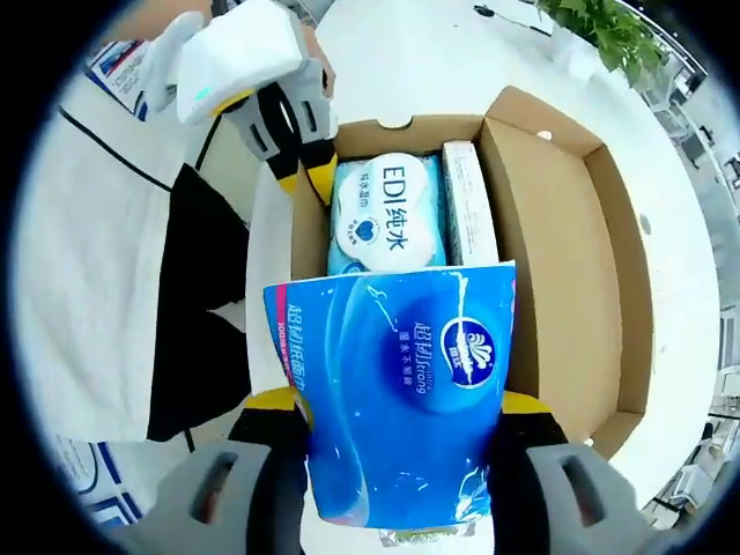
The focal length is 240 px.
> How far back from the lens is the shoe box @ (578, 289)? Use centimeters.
15.0 cm, roughly.
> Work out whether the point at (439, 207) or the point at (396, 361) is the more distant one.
The point at (439, 207) sits farther back.
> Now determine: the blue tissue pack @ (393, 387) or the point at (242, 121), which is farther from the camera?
I'd go with the point at (242, 121).
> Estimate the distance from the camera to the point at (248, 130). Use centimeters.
Around 13.7 cm.
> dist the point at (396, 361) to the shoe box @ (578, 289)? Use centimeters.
Around 16.9 cm, point to point.
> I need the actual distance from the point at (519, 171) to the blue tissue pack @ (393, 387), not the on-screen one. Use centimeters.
Approximately 17.5 cm.
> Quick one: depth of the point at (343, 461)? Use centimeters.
7.3 cm.
